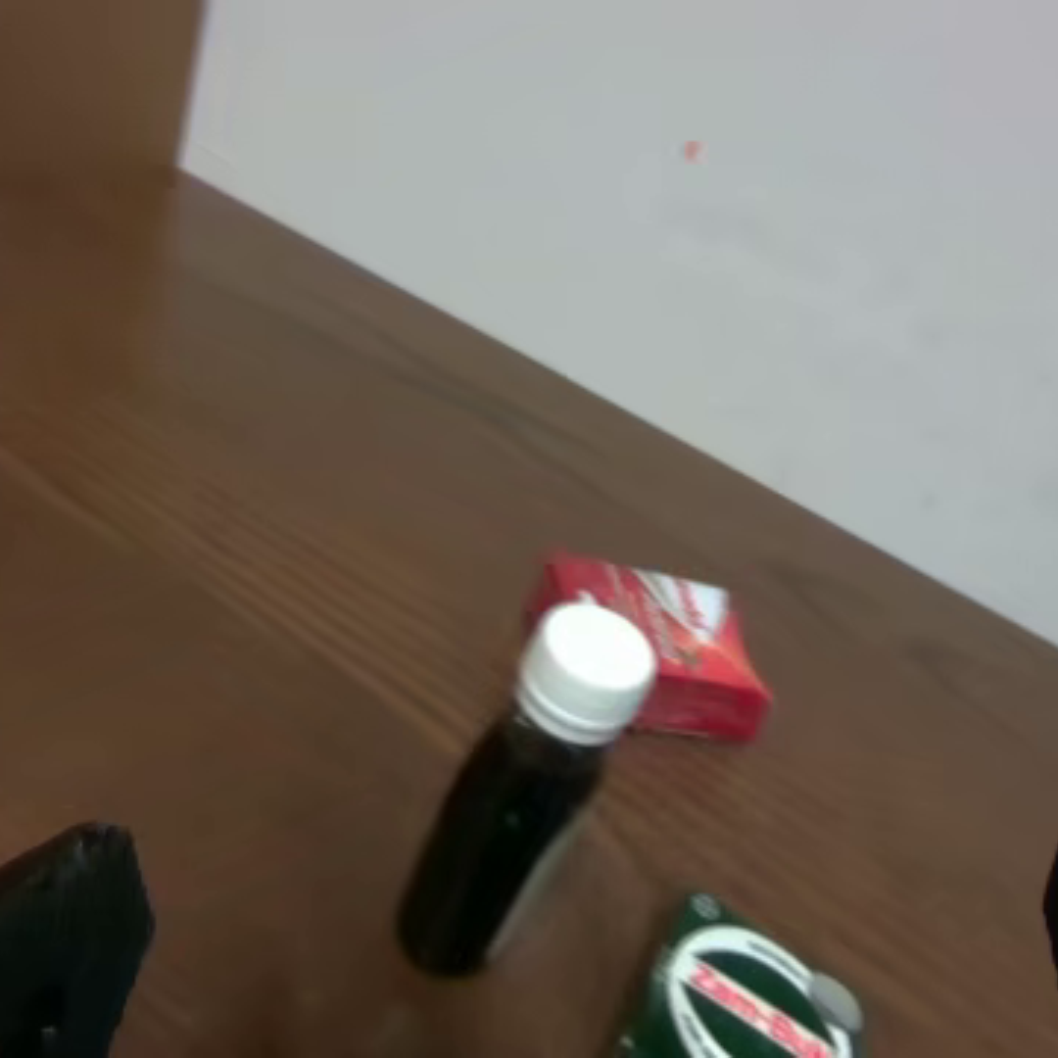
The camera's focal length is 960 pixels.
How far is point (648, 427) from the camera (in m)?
0.644
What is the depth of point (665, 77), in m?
0.569
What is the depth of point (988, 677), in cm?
53.5
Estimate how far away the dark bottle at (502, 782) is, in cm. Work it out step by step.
Actual span ≈ 3.0 cm
Opposite edges: (465, 762), (571, 819)
Apparent span = √((571 - 465)² + (819 - 762)²) = 120 px
Depth = focal length · actual span / apparent span = 960 · 3.0 / 120 = 24.0 cm
